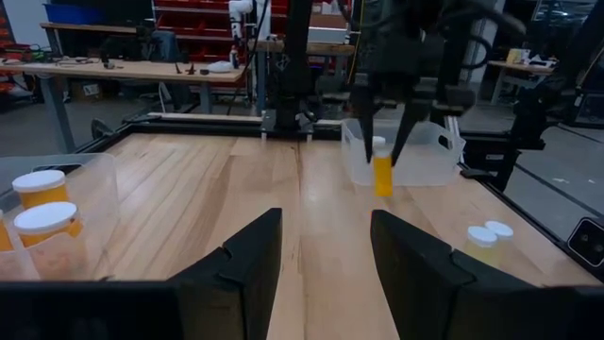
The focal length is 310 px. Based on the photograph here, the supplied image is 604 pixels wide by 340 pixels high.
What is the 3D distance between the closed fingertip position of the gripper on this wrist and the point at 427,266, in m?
0.045

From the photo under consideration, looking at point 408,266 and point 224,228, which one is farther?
point 224,228

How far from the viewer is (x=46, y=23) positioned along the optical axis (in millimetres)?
2742

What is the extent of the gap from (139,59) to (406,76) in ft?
8.477

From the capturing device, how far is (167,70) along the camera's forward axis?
74.48 inches

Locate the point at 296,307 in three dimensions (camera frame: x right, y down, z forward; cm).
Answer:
(-0.7, 12.7, 28.8)

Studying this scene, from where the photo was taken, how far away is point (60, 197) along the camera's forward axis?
0.335m

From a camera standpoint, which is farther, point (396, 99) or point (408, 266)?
point (396, 99)

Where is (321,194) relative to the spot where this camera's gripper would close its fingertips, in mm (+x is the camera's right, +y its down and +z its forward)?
(17, 15, 382)

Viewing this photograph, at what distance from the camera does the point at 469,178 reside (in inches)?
22.86

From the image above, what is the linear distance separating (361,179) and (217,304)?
49.5 cm

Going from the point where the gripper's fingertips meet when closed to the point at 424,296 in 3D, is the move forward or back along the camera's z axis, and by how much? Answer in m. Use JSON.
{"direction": "back", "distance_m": 0.039}

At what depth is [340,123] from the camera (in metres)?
0.795

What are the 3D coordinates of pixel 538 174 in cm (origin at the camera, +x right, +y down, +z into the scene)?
(187.9, 1.2, 242.7)

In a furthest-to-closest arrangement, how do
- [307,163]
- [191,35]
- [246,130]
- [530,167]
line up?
[191,35]
[530,167]
[246,130]
[307,163]

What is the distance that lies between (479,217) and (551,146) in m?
3.476

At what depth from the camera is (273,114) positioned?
29.74 inches

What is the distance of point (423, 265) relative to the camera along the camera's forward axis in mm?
70

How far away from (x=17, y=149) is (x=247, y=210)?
9.171 ft

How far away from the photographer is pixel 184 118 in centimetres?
76.7

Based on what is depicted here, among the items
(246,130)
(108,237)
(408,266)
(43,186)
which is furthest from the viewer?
(246,130)

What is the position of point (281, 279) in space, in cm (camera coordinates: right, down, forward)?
(-2.4, 11.1, 31.9)

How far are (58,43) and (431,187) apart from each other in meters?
3.649

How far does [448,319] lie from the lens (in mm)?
61

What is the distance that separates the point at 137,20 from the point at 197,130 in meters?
3.232

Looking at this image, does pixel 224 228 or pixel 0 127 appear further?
pixel 0 127

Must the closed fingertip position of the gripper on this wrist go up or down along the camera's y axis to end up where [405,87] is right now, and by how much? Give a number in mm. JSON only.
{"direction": "up", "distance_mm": 117}
